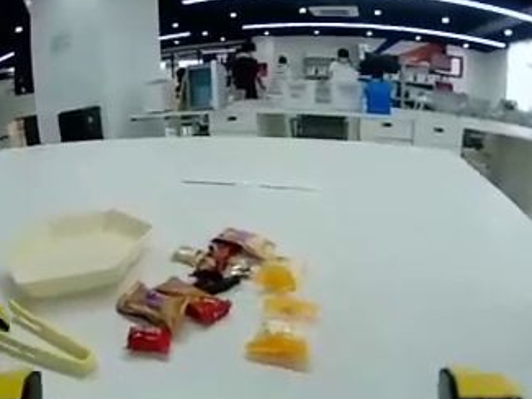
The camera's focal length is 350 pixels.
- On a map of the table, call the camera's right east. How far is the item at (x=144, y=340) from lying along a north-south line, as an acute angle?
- 87 deg
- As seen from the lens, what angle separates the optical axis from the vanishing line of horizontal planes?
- 19 deg
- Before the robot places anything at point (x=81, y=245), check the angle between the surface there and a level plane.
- 2 deg
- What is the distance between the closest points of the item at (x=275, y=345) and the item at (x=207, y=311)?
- 4.5 cm
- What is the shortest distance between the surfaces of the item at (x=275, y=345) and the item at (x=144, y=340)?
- 6.4 cm
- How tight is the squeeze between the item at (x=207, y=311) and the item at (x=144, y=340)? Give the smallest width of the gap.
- 3.2 cm
